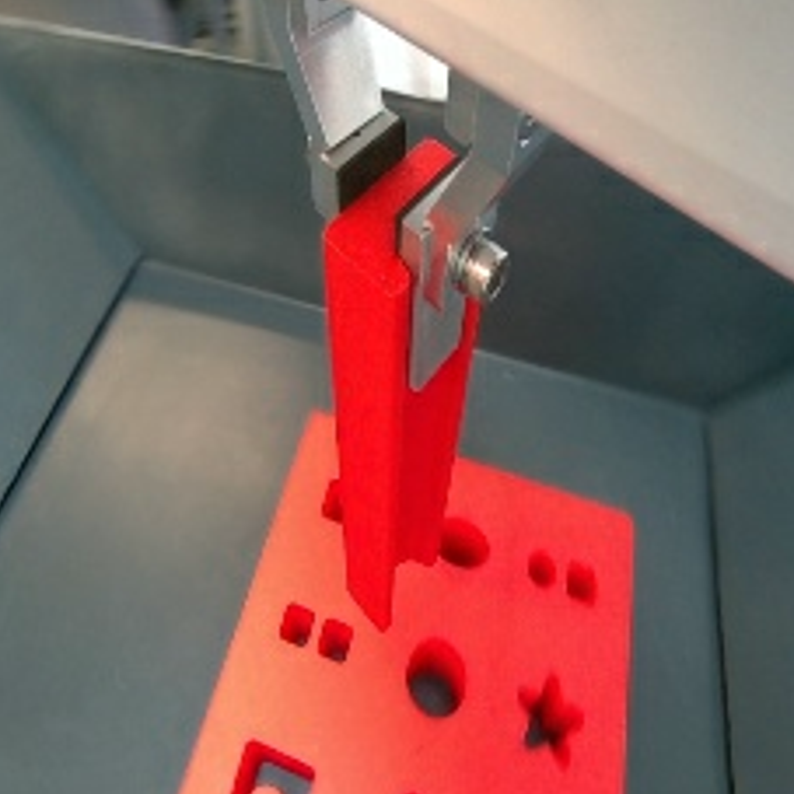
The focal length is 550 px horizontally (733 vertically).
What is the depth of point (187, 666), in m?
0.371
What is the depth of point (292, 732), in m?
0.306
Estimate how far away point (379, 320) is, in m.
0.124
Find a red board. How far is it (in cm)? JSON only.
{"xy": [519, 627], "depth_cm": 33.0}
